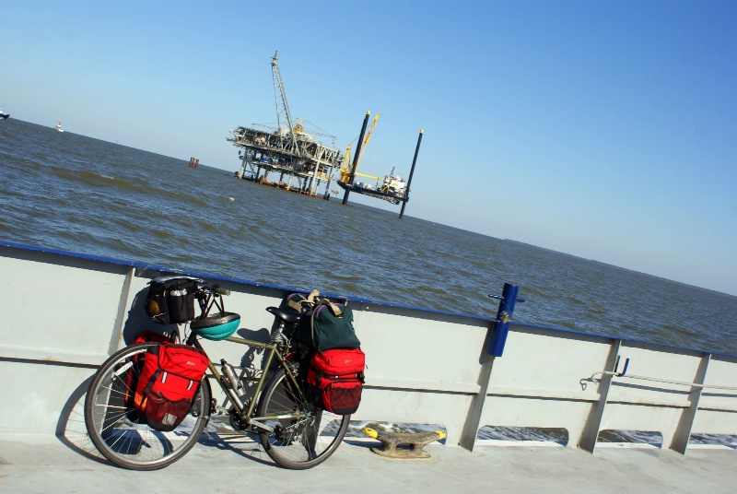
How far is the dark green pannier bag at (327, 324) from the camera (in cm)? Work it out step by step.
Endpoints: (293, 338), (358, 339)
Actual size ~ 36.3 cm
Apparent size = sqrt((358 - 293)**2 + (339 - 338)**2) = 65 px
Focal length ~ 670 px
Depth = focal length * actual size / apparent size = 670 * 36.3 / 65 = 374.2 cm
